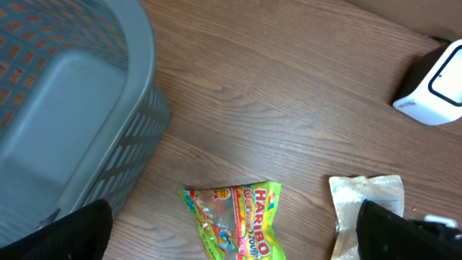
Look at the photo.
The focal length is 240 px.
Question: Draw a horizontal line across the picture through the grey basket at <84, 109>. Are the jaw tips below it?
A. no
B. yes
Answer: B. yes

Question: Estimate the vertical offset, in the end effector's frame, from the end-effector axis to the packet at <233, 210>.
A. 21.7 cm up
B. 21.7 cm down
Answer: B. 21.7 cm down

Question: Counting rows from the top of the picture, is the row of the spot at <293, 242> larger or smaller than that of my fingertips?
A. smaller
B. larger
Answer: B. larger

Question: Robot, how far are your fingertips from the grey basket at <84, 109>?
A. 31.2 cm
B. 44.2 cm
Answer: B. 44.2 cm

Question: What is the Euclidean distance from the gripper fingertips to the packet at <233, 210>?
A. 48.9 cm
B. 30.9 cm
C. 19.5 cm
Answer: B. 30.9 cm

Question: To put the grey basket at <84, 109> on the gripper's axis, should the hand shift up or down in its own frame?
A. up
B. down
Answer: B. down

